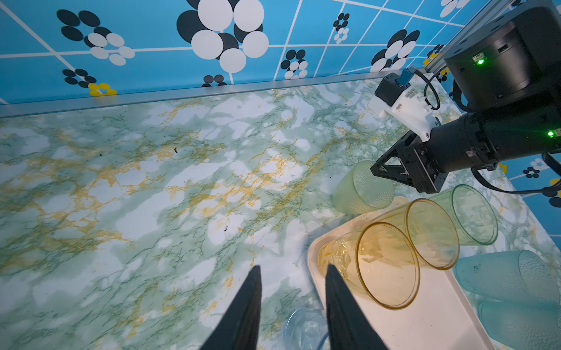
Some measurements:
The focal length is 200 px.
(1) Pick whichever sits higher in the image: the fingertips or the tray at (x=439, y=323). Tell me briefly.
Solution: In the image, the fingertips appear higher than the tray at (x=439, y=323).
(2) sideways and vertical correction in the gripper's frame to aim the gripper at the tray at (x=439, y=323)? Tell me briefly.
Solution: It's 27.1 cm to the right and 31.6 cm down.
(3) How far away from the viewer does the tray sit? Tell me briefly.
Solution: About 35.7 cm.
